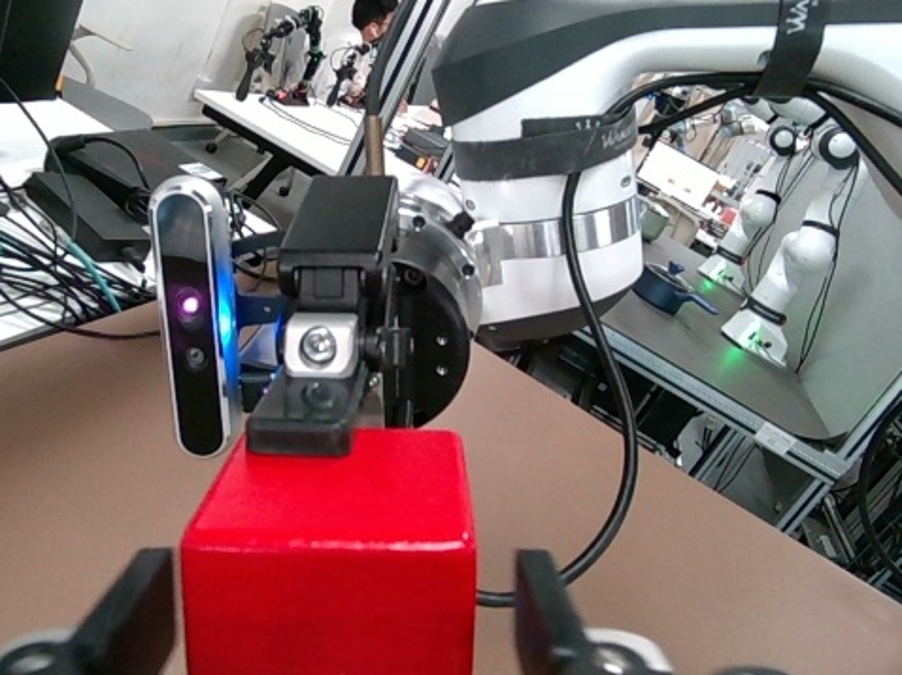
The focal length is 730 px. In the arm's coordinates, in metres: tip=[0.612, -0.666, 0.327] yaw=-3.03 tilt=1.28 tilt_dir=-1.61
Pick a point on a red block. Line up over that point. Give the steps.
Red block: at (329, 570)
Going straight down, the gripper lands at: (345, 577)
Error right in the picture ≈ -0.010 m
Error up in the picture ≈ -0.021 m
Picture right, in the arm's axes = (cos(yaw), sin(yaw)) = (cos(-3.03), sin(-3.03)) = (-0.994, -0.111)
Picture up, in the arm's axes = (-sin(yaw), cos(yaw)) = (0.111, -0.994)
Move = error right × picture right + error up × picture up = -0.010 × (-0.994, -0.111) + (-0.021) × (0.111, -0.994) = (0.008, 0.022) m
New position = tip + move = (0.612, -0.666) + (0.008, 0.022) = (0.620, -0.644) m
Length of the move = √(0.008² + 0.022²) = 0.023 m
Already lined up (within 0.02 m)? 0.023 ≥ 0.02, so no
